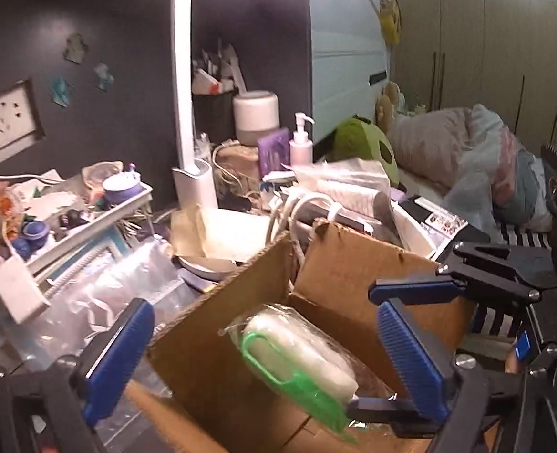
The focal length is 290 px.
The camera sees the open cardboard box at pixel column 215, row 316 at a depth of 0.18 m.
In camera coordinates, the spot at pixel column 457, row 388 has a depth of 0.06 m.
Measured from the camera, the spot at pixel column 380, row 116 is 1.38 m away.
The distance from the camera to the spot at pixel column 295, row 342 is 0.18 m.
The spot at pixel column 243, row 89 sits 0.59 m from the camera.
